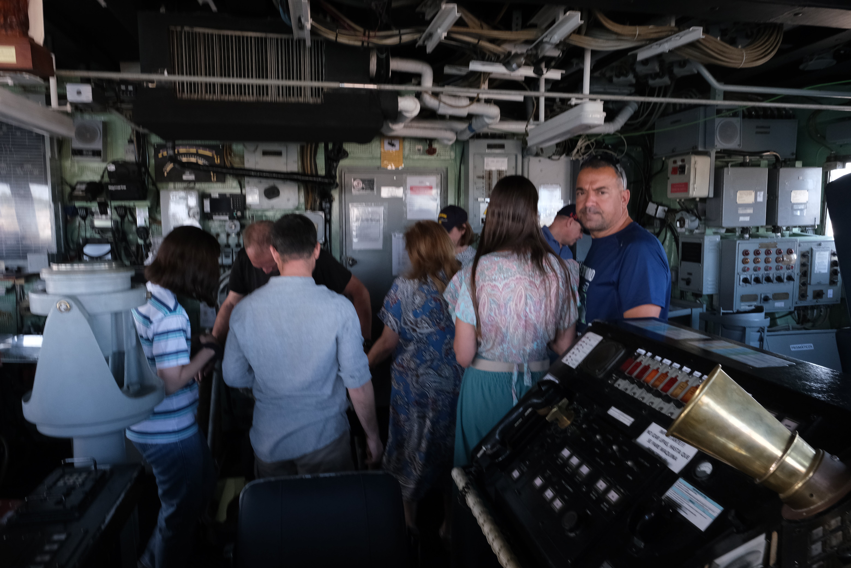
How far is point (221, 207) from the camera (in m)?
4.000
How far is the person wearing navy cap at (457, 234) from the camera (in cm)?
316.8
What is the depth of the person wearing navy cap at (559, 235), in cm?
319.7
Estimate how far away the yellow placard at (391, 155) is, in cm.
421.9
